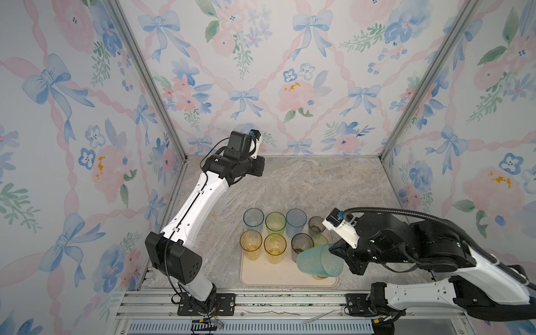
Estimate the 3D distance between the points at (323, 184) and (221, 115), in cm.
65.1
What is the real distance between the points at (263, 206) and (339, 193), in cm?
40.4
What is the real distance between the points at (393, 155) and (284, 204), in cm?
70.9
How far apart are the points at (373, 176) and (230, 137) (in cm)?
90.9
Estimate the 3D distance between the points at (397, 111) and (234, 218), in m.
0.977
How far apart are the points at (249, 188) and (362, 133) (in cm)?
69.9
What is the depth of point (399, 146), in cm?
113.6
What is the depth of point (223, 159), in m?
0.544
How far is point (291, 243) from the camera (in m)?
0.763
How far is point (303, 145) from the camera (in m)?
1.237
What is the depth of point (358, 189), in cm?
110.3
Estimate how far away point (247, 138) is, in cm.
59.2
